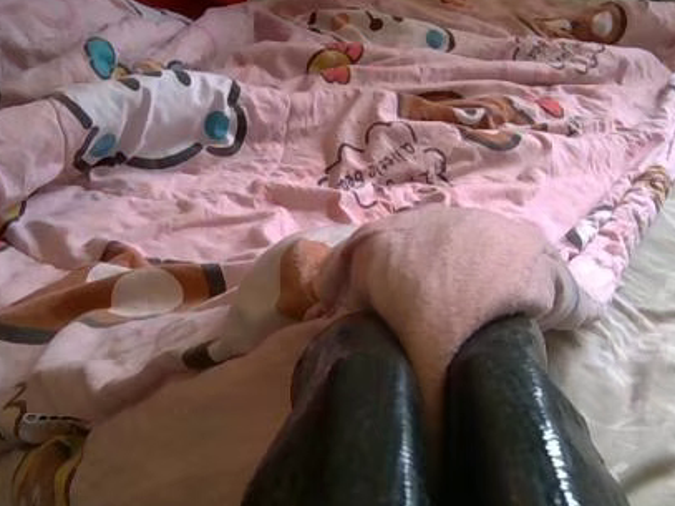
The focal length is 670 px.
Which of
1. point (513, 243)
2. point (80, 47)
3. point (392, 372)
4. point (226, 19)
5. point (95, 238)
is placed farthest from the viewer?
point (226, 19)

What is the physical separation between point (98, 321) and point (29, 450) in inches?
3.67

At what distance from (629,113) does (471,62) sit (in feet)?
0.787

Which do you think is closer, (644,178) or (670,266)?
(670,266)

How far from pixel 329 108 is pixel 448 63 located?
249 millimetres

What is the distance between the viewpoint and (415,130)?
0.730 m

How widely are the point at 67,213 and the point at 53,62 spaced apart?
0.176 metres

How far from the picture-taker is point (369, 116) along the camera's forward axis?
745mm

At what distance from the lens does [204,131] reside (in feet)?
2.198

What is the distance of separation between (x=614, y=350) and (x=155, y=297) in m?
0.399

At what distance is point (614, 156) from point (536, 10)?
0.506m

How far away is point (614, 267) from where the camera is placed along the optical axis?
0.661 metres

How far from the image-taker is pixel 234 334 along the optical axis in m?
0.137

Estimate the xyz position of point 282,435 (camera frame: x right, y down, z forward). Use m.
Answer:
(-0.006, 0.018, 0.065)

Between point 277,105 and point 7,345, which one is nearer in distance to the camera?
point 7,345

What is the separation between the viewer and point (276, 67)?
840 millimetres

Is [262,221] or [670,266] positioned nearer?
[262,221]

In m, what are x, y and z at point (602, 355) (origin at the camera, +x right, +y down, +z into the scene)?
(0.228, 0.089, 0.554)

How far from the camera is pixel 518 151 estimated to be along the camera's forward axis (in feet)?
2.406

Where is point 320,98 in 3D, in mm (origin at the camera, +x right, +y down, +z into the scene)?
(-19, -172, 755)

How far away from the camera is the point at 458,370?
6.9cm

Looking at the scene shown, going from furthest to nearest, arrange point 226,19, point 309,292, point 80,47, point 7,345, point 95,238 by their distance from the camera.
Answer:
point 226,19, point 80,47, point 95,238, point 7,345, point 309,292

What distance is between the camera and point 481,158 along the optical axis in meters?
0.713
